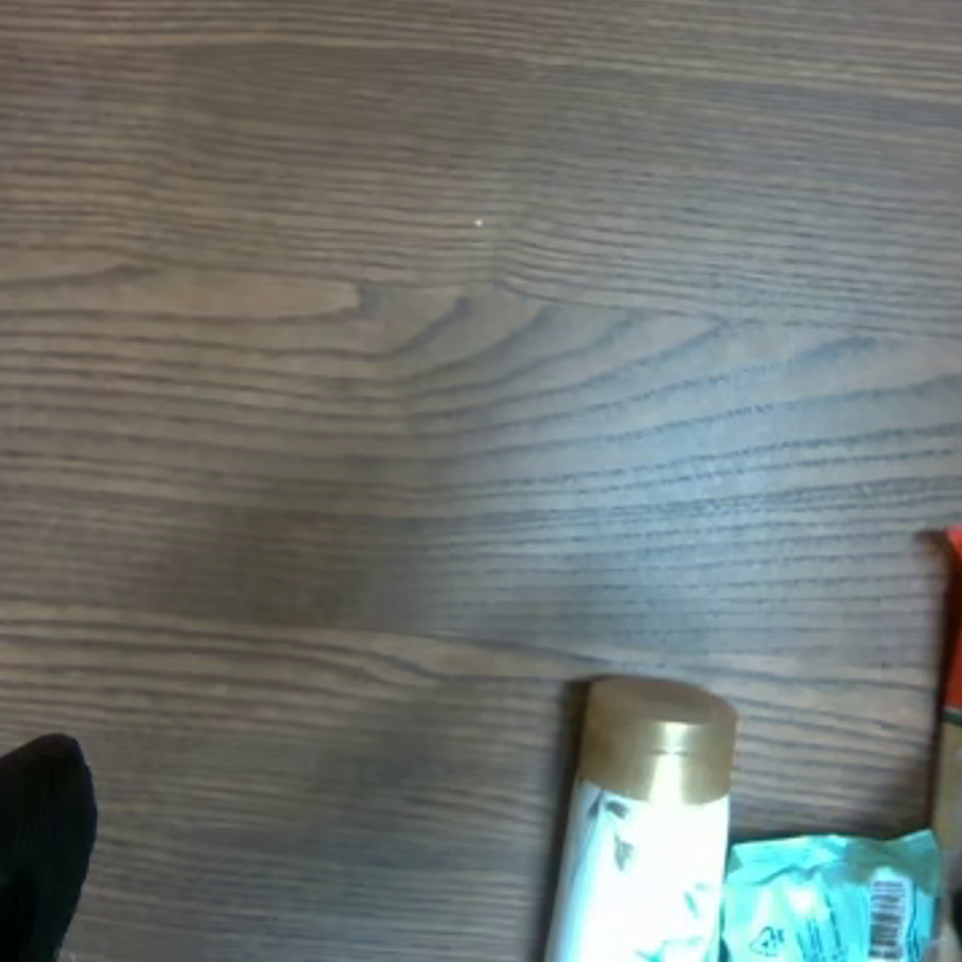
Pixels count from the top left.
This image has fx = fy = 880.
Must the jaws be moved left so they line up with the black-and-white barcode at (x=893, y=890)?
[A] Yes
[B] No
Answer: [B] No
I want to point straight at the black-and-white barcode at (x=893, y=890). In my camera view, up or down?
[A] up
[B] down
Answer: [B] down
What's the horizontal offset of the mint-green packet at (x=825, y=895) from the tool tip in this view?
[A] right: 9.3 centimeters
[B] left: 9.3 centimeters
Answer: [A] right: 9.3 centimeters
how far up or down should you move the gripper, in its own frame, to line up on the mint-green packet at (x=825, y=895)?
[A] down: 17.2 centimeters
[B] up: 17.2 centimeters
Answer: [A] down: 17.2 centimeters
